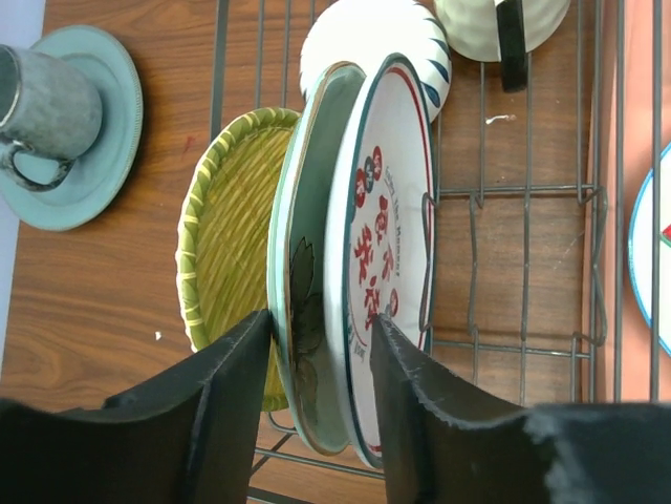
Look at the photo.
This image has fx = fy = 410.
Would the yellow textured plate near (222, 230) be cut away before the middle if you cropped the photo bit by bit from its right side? no
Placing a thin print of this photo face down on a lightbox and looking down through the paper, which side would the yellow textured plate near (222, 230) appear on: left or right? right
